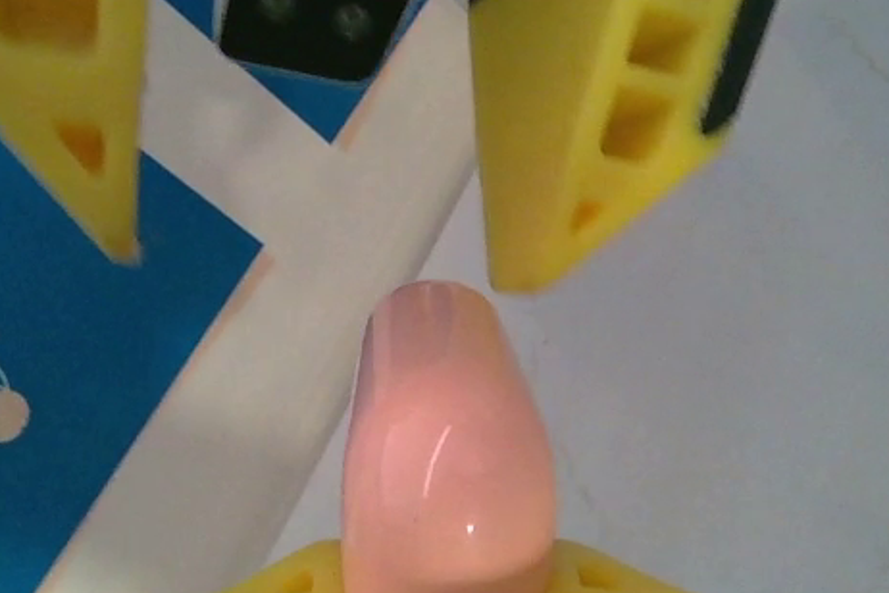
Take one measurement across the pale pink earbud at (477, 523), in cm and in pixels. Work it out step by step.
Actual size ≈ 1.9 cm
Edges: (343, 523), (555, 523)
Apparent size = 555 - 343 = 212 px
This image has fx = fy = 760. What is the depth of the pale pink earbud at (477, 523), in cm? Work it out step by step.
Distance = focal length * actual size / apparent size = 760 * 1.9 / 212 = 6.8 cm
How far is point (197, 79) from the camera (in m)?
0.653
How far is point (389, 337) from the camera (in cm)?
8.7
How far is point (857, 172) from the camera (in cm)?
36.4
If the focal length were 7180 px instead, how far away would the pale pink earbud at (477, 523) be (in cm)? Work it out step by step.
Distance = focal length * actual size / apparent size = 7180 * 1.9 / 212 = 64.3 cm
